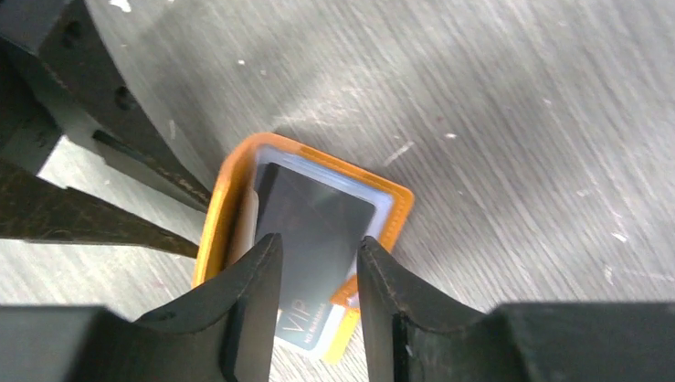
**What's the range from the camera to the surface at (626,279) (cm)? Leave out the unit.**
18.0

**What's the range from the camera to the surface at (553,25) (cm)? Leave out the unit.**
16.3

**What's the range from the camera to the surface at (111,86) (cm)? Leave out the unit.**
12.7

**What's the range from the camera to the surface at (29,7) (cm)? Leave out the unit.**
9.5

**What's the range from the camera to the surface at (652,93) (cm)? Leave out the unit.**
16.2

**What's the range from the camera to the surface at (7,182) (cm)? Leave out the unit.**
9.9

